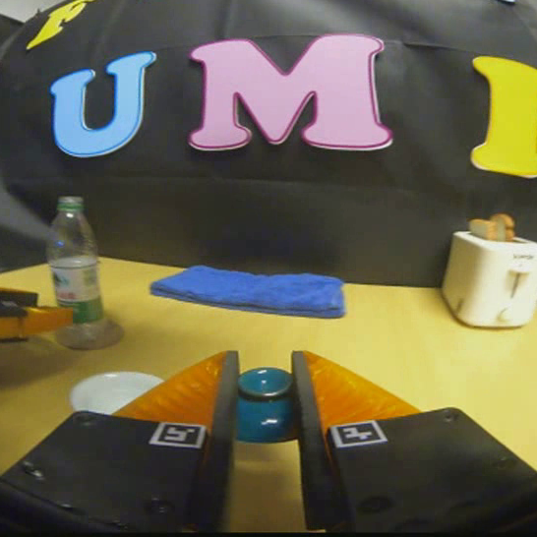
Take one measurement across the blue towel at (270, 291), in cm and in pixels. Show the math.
Real span ~ 33.8 cm
Endpoints: (154, 282), (343, 298)
Span in the image = sqrt((343 - 154)**2 + (298 - 282)**2) = 190 px
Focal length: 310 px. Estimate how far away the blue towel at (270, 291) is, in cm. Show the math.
Distance = focal length * real span / span in the image = 310 * 33.8 / 190 = 55.1 cm
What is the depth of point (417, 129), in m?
0.493
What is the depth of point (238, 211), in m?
0.630
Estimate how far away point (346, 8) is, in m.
0.483
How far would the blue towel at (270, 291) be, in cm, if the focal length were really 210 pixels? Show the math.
Distance = focal length * real span / span in the image = 210 * 33.8 / 190 = 37.4 cm
